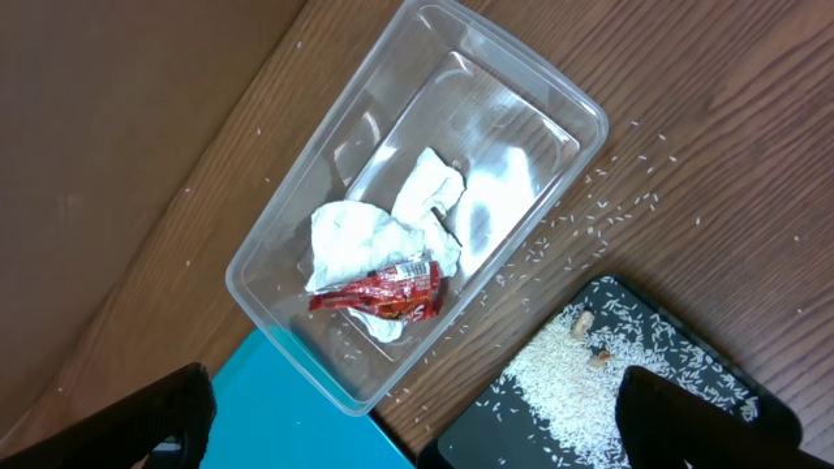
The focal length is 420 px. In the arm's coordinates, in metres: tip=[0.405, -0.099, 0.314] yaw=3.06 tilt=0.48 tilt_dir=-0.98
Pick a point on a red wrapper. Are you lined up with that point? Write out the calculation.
Red wrapper: pixel (395, 293)
Spot straight below the gripper: (520, 250)
Gap right in the image ≈ -0.116 m
Gap up in the image ≈ -0.045 m
Image right, in the arm's axes = (cos(yaw), sin(yaw)) = (cos(3.06), sin(3.06)) = (-0.997, 0.082)
Image up, in the arm's axes = (-sin(yaw), cos(yaw)) = (-0.082, -0.997)
Move = gap right × image right + gap up × image up = -0.116 × (-0.997, 0.082) + (-0.045) × (-0.082, -0.997) = (0.119, 0.035) m
Goal = tip + move = (0.405, -0.099) + (0.119, 0.035) = (0.524, -0.064) m
Length of the move = √(0.119² + 0.035²) = 0.124 m
Lined up (within 0.02 m)? 0.124 ≥ 0.02, so no
